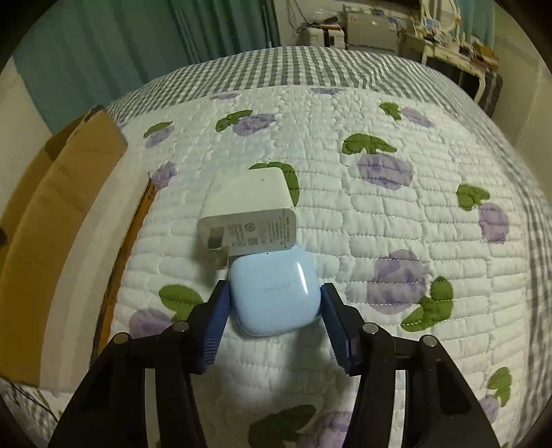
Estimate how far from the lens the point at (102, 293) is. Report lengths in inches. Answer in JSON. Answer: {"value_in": 4.7}
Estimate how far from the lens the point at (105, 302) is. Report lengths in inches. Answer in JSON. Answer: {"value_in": 4.7}
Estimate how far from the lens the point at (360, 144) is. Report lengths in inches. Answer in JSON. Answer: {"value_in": 6.5}
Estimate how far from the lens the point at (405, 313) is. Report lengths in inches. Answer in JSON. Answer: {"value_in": 4.4}
